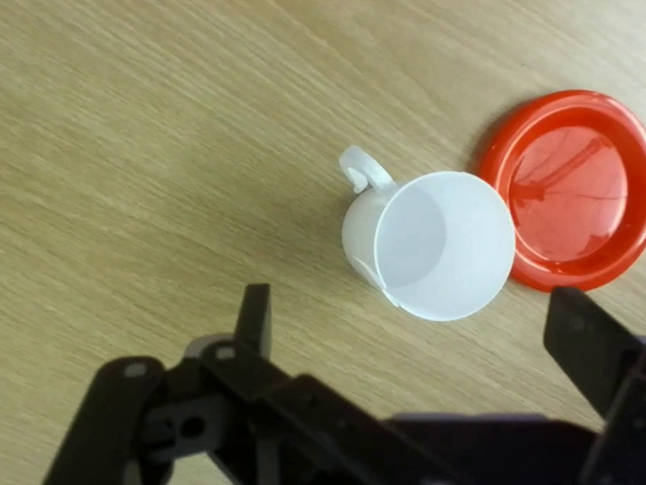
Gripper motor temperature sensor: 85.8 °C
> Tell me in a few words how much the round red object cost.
Can't tell from the photo
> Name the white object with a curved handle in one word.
Mug
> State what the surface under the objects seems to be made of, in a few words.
Light wood or wood laminate
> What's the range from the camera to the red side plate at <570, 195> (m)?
0.34 m
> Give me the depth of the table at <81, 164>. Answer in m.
0.29 m
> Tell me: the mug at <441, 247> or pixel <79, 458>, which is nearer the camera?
pixel <79, 458>
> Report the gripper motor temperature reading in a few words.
85.8 °C
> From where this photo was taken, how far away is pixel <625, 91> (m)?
0.35 m
